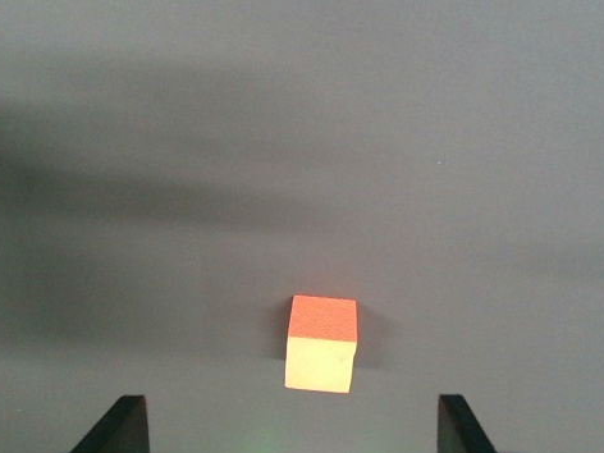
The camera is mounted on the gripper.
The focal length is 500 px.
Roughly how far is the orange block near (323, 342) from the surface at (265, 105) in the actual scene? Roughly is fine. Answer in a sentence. It comes to 0.20m.
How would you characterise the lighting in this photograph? The lighting is uneven, with soft, dark shadows falling across the left side of the surface.
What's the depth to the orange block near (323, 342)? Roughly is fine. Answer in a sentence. It's about 0.43m away.
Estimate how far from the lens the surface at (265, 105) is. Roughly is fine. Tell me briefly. 0.39m.
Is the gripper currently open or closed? The gripper is open.
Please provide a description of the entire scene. A small block with an orange face and a pale yellow face rests on a plain grey surface. Two dark gripper fingers are visible at the bottom edge of the view, and soft shadows extend across the surface from the left.
